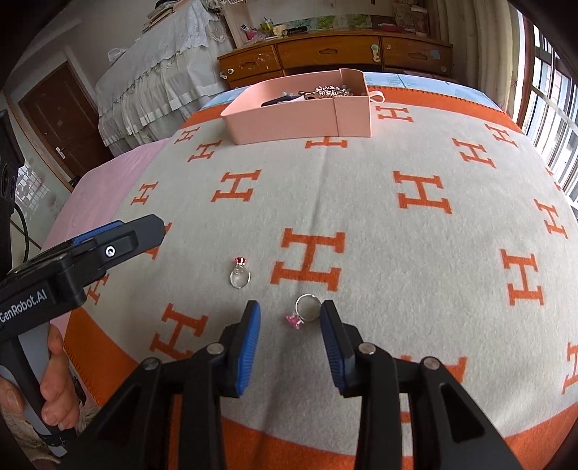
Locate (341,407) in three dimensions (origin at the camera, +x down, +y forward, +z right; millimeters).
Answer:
(86, 95, 28)

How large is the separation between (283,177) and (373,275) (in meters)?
0.12

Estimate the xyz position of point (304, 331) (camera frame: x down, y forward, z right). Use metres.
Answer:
(0.049, 0.123, 0.009)

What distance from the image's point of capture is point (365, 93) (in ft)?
0.61

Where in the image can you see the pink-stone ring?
[303,310]

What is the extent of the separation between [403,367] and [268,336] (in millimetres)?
83

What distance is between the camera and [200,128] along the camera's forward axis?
33.4cm

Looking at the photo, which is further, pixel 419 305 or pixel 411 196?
pixel 411 196

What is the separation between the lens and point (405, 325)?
0.11m

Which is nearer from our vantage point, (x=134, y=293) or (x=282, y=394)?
(x=282, y=394)

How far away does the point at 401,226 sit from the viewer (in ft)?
0.47

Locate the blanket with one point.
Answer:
(361, 216)

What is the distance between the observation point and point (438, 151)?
17.2cm

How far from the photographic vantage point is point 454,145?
171 mm

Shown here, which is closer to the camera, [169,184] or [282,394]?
[282,394]

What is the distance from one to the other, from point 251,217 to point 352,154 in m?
0.11

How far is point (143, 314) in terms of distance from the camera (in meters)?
0.16

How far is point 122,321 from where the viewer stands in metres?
0.16

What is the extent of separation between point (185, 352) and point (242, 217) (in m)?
0.12
